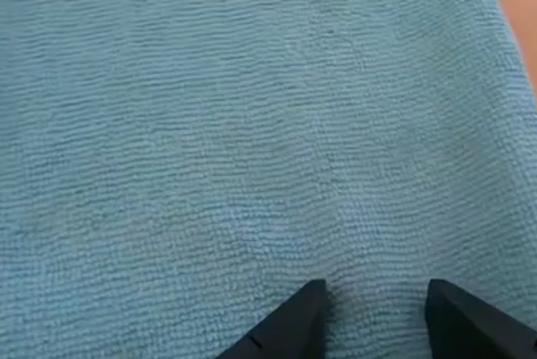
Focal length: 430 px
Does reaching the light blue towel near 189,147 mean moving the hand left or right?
Left.
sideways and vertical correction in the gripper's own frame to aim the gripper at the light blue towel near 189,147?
5.0 centimeters left, 3.6 centimeters up.
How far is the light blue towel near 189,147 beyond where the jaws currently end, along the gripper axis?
2.4 centimeters.
